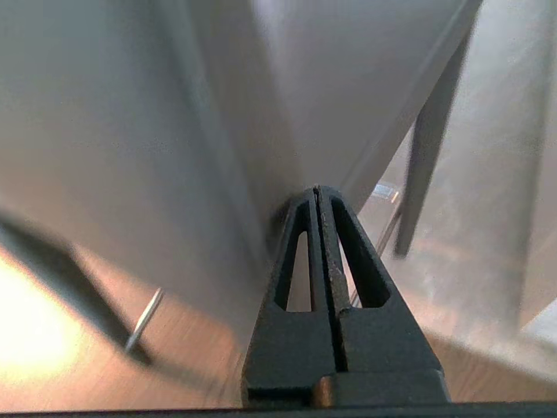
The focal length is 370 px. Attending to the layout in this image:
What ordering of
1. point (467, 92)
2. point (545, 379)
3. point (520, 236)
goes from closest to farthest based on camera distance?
point (545, 379)
point (520, 236)
point (467, 92)

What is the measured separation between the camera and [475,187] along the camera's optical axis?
86.1cm

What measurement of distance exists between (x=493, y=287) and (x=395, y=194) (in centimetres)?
28.6

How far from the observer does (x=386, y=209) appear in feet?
2.792

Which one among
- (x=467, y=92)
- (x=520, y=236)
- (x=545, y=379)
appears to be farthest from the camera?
(x=467, y=92)

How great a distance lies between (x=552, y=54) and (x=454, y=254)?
0.839 metres

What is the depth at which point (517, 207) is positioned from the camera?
2.668 feet

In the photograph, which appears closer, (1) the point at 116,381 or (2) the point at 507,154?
(1) the point at 116,381

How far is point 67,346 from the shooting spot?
73.8 centimetres

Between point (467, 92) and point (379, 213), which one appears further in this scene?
point (467, 92)

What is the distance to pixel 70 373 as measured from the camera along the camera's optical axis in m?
0.704

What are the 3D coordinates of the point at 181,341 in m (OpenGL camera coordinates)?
(-0.186, -0.254, -0.719)

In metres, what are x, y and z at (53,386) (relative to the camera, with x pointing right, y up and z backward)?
(-0.417, -0.329, -0.695)

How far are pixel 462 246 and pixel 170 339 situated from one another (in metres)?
0.621

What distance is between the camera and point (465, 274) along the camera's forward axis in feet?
2.410

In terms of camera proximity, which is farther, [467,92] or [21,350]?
[467,92]

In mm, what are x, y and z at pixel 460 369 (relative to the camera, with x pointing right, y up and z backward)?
(315, -277, -632)

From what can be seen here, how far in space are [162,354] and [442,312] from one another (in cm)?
53.5

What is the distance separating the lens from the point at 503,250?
756 mm

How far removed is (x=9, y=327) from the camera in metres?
0.776

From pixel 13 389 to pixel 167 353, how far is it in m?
0.293

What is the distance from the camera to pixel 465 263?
29.53 inches

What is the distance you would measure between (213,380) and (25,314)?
44.0 centimetres
